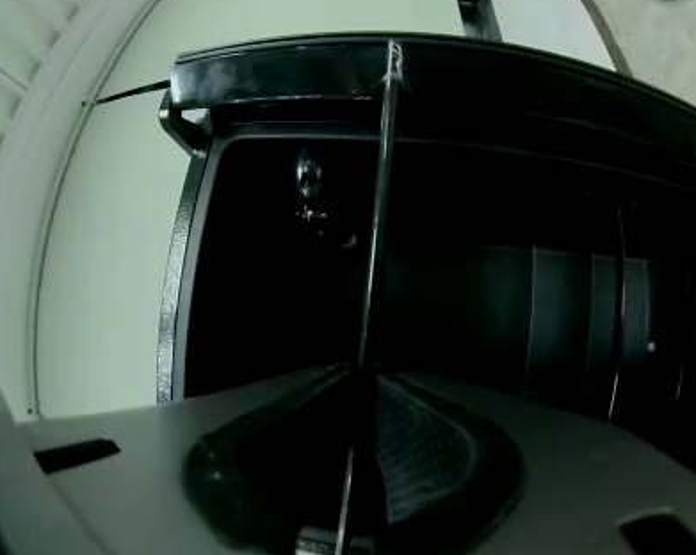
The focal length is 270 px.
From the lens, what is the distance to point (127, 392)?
856 mm

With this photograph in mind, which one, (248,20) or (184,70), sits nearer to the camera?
(184,70)

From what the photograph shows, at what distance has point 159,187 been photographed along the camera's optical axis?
2.891 ft

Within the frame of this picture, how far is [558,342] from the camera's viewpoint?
16.83 inches

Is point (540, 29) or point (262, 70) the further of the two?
point (540, 29)

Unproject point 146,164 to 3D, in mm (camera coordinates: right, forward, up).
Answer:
(-838, 903, 439)

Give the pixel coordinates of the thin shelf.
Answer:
[380, 232]

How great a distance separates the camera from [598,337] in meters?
0.415

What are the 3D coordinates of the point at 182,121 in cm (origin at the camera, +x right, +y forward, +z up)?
(-14.1, 18.3, 12.6)

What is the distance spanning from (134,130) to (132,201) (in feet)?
1.245

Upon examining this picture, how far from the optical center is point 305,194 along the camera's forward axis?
243 millimetres

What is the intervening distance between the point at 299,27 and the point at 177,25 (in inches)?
34.43

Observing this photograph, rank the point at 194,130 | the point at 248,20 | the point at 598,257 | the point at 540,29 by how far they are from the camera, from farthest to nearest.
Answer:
the point at 248,20, the point at 540,29, the point at 598,257, the point at 194,130

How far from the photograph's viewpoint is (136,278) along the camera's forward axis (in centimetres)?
87.1

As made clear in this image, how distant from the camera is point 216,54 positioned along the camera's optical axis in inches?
5.67

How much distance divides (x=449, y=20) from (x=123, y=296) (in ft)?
5.568

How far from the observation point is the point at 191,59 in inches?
5.79

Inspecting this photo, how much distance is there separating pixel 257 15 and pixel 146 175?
0.916 meters
